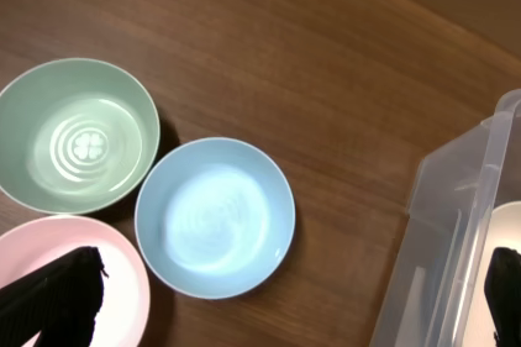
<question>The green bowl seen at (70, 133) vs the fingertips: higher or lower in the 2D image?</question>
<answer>The green bowl seen at (70, 133) is higher in the 2D image.</answer>
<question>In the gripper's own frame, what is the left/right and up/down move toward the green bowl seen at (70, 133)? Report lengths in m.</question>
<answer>The alignment correction needed for the green bowl seen at (70, 133) in the tool frame is 0.192 metres left and 0.082 metres down.</answer>
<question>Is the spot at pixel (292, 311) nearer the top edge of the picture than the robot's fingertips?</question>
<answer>No.</answer>
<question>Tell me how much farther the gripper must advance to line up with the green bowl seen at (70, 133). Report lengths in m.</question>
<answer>Estimated 0.229 metres.</answer>
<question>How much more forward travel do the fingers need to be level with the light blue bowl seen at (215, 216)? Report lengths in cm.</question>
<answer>About 20.6 centimetres along the axis.</answer>
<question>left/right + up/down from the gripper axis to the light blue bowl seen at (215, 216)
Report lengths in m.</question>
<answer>Move the gripper 0.071 metres left and 0.151 metres down.</answer>
